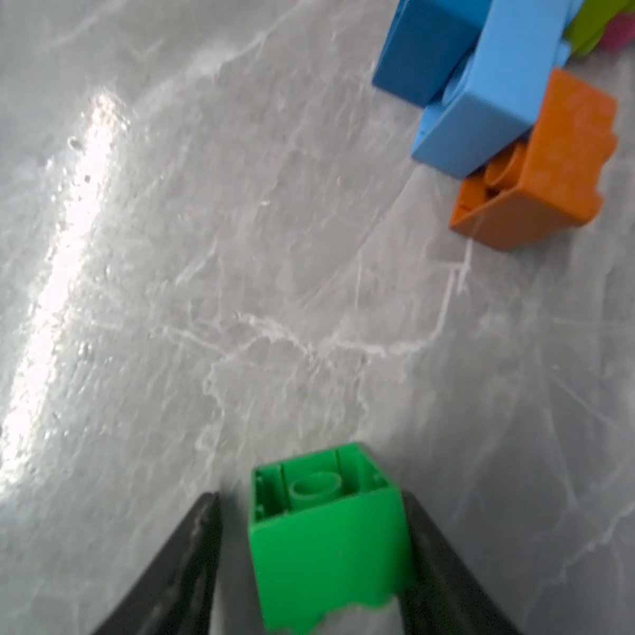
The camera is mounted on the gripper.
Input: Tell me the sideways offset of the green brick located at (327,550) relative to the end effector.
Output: Right by 0.5 centimetres.
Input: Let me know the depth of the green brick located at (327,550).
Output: Roughly 6.6 centimetres.
